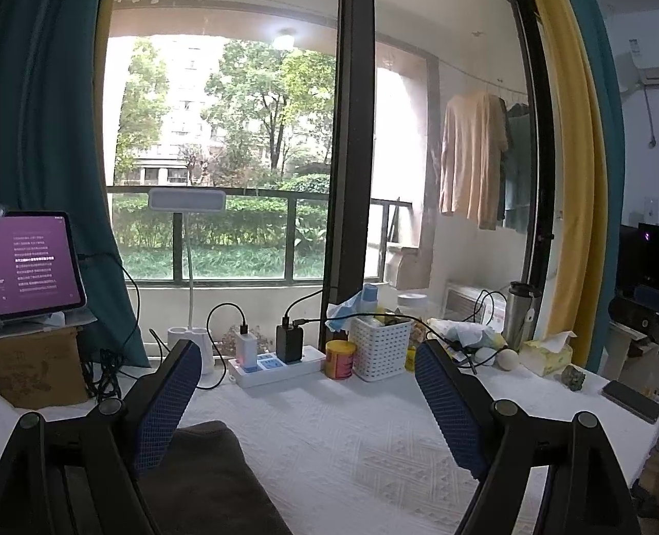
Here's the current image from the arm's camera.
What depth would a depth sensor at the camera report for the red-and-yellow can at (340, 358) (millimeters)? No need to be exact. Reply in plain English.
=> The camera is 570 mm from the red-and-yellow can at (340, 358).
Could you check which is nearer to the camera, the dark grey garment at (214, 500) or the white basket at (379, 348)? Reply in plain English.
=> The dark grey garment is closer to the camera.
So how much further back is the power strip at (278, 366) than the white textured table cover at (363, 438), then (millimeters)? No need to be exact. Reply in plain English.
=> 153 mm.
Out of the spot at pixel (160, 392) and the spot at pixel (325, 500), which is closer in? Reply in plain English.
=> The spot at pixel (160, 392) is closer.
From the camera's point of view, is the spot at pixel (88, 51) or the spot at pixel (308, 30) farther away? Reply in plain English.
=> Farther: the spot at pixel (308, 30)
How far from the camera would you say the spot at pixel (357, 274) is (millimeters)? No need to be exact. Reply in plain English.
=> 686 mm or so.
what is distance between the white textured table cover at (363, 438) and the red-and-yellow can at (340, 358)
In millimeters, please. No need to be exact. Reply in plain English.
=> roughly 183 mm
